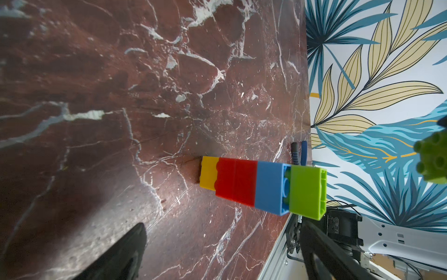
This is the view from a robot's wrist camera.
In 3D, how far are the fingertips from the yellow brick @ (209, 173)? Approximately 72 mm.
